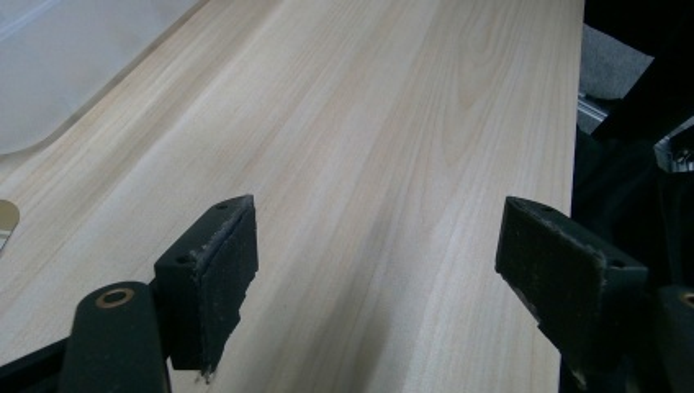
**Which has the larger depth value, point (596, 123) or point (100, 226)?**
Point (596, 123).

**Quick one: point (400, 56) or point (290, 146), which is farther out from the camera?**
Point (400, 56).

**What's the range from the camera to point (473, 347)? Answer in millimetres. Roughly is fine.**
138 millimetres.

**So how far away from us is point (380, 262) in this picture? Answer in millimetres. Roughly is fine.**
146 millimetres.

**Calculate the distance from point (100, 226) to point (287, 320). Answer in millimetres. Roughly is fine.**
75 millimetres.

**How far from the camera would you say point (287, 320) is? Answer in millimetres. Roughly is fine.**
128 millimetres.

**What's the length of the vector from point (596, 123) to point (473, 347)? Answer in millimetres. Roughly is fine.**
1397 millimetres.

